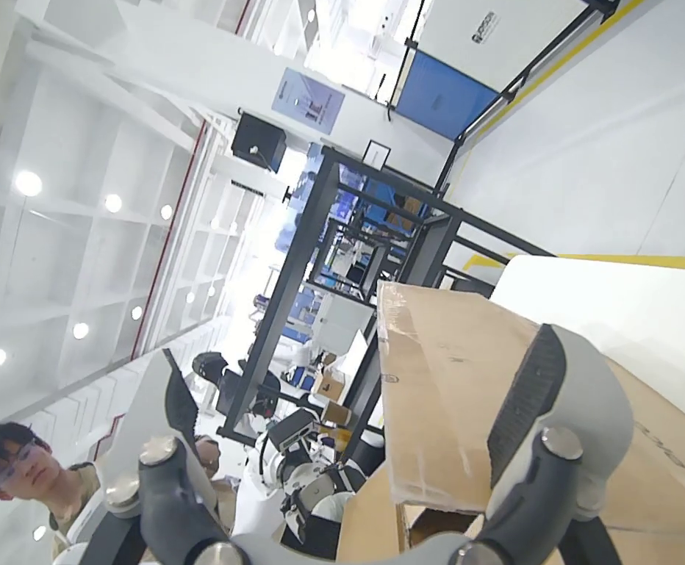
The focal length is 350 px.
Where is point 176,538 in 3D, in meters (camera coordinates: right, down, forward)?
(-0.030, 0.046, 0.062)

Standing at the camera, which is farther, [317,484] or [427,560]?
[317,484]

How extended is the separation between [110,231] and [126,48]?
91.27 inches

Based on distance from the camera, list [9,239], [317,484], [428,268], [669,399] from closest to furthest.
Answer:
[669,399] → [317,484] → [428,268] → [9,239]

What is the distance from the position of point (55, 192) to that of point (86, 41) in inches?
60.58

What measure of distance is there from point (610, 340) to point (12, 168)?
451.0 cm

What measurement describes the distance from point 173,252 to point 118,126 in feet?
6.09

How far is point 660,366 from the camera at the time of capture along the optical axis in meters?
0.30

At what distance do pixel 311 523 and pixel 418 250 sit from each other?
820 millimetres

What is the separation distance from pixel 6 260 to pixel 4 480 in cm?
359.6

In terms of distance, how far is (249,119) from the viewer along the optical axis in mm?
3223

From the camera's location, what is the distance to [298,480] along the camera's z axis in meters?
0.51

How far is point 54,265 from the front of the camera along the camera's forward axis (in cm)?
408.1

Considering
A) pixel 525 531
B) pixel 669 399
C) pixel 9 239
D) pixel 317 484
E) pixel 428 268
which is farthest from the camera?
pixel 9 239

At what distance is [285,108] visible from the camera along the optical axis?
3.15 metres

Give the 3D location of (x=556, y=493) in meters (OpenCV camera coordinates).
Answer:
(0.038, 0.038, 0.058)

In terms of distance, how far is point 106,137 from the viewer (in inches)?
164.26

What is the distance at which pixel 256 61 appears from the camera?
122.33 inches

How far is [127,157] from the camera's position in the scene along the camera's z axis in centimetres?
454.6

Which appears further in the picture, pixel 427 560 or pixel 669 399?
pixel 669 399

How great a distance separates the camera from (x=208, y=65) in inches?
123.02

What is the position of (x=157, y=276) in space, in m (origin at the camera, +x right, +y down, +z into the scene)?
(-2.739, -0.059, 5.565)
